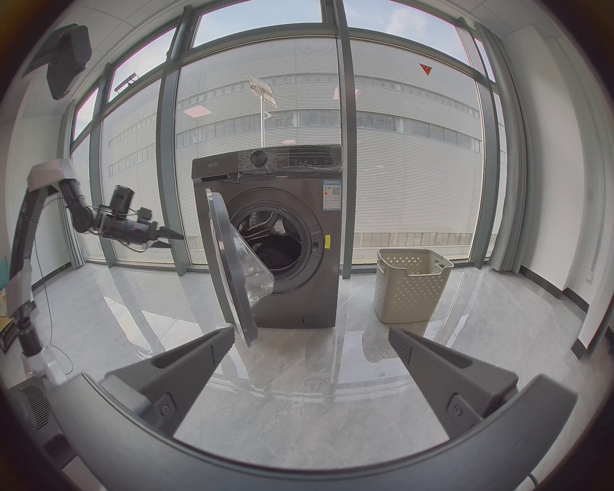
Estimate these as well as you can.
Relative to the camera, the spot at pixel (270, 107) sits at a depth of 989 mm.
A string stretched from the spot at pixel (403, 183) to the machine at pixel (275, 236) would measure 1055 mm.
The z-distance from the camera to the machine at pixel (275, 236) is 717 mm.
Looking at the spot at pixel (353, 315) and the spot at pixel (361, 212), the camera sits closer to the spot at pixel (353, 315).
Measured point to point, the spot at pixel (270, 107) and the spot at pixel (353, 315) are 1508 mm apart.
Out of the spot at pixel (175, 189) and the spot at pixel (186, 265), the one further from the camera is the spot at pixel (186, 265).
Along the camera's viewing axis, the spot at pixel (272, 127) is 1043 mm out.
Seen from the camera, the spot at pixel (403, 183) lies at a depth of 1121 mm.
